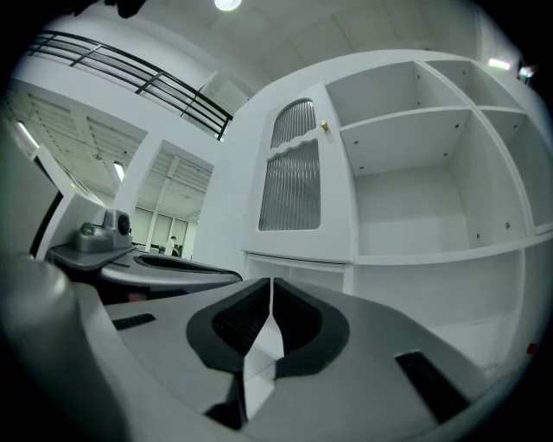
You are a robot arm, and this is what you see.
1. Let me know the depth of the point at column 215, row 186. Answer in meters.
1.42
2. Let me know the depth of the point at column 237, row 134. Answer in meters.
1.52
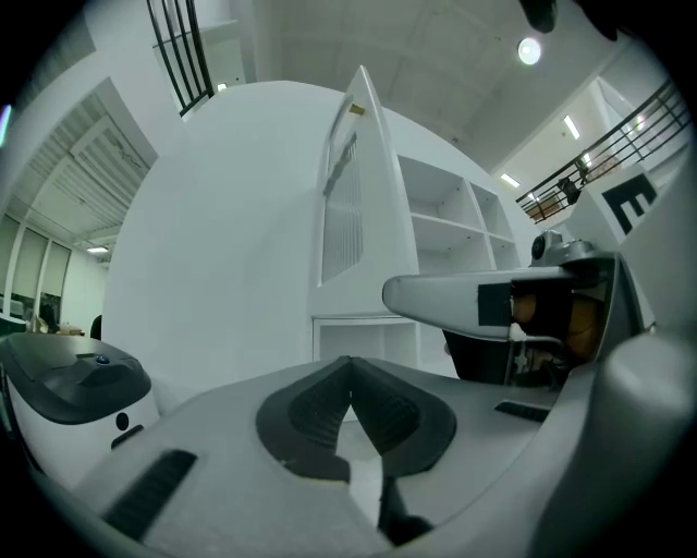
3. Let me know the depth of the point at column 246, row 198. Answer in meters.
0.67
4. Let me know the depth of the point at column 412, row 145. Answer in meters.
1.01
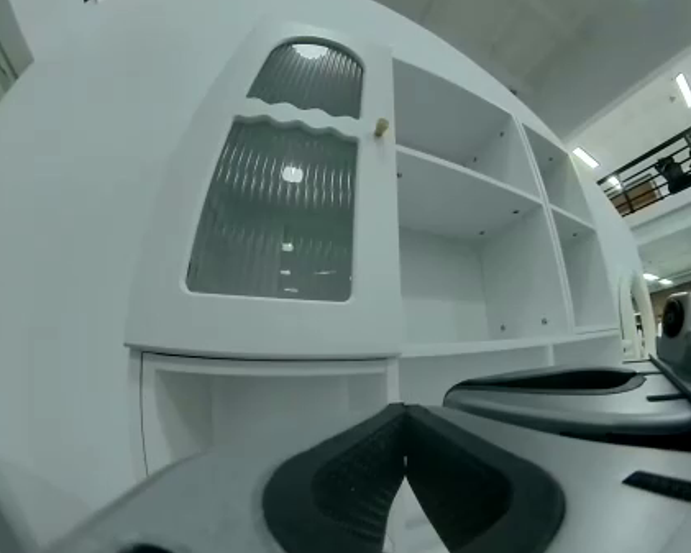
5. Let me know the depth of the point at column 250, row 117. Answer in meters.
0.31
6. Let me know the depth of the point at column 378, row 138. Answer in meters.
0.35
